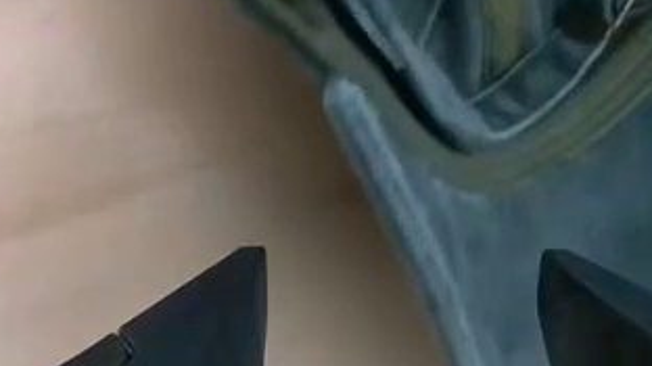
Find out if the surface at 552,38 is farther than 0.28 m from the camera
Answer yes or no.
no
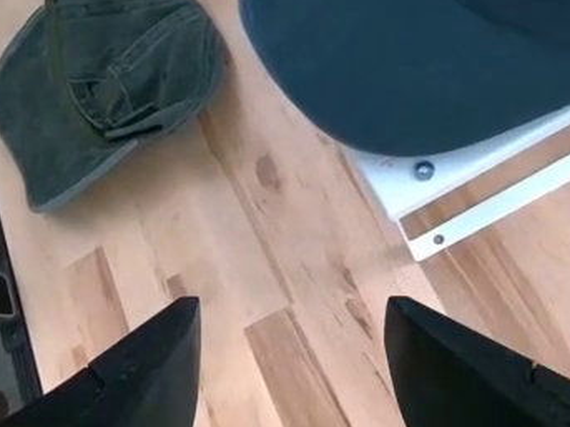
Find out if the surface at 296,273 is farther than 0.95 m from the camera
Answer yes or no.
no
